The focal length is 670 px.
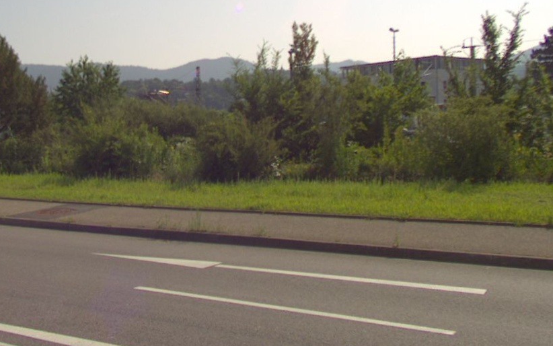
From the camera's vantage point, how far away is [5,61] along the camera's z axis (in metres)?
22.1

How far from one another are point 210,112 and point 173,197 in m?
9.70

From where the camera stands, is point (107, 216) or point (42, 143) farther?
point (42, 143)

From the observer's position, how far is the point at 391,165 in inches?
675

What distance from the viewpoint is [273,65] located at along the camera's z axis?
805 inches

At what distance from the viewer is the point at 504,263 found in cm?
878

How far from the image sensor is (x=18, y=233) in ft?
38.4

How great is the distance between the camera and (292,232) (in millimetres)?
10523

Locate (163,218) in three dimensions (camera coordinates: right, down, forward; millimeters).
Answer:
(-2122, 828, 12434)

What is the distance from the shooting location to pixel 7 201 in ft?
51.5

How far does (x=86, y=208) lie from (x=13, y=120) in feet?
32.4

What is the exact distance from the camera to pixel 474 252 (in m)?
9.03

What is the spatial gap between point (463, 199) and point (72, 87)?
136 ft

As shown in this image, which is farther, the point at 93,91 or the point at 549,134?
the point at 93,91

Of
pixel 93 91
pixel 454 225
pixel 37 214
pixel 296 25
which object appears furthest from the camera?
pixel 93 91

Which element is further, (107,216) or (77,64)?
(77,64)

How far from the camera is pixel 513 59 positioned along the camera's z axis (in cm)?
1947

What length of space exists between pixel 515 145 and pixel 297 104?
5.95m

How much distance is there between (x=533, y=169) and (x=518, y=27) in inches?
198

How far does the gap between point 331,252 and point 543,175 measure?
26.4ft

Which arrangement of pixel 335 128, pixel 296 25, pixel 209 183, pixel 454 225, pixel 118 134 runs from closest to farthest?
pixel 454 225 → pixel 209 183 → pixel 335 128 → pixel 118 134 → pixel 296 25

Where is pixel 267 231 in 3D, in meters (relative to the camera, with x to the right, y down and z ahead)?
(-0.17, 0.87, 10.52)

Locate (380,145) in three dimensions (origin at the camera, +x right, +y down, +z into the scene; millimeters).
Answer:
(2897, -801, 20484)
